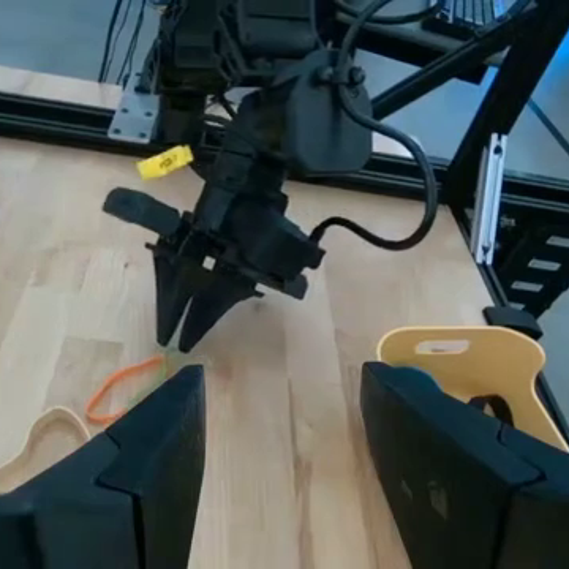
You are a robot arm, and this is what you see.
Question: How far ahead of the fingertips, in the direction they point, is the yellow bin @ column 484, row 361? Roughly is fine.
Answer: 27 centimeters

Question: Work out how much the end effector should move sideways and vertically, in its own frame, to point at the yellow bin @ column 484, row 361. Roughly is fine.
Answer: right 19 centimeters / down 14 centimeters

